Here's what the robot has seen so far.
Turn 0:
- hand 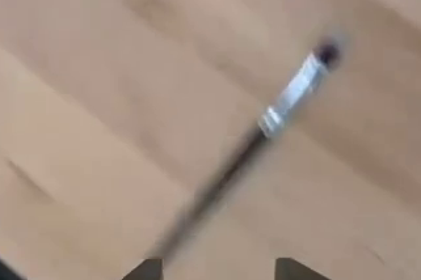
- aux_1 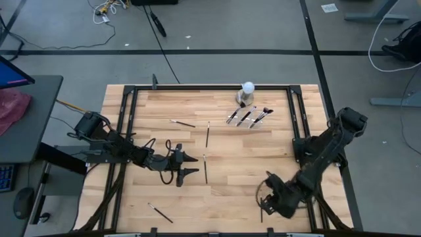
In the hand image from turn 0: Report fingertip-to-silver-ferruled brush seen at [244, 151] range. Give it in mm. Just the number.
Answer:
73
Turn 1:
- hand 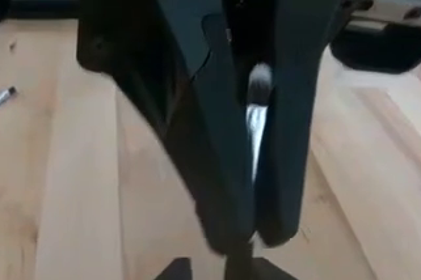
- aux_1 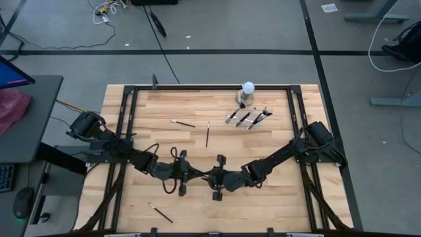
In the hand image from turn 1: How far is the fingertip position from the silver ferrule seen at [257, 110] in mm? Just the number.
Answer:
42
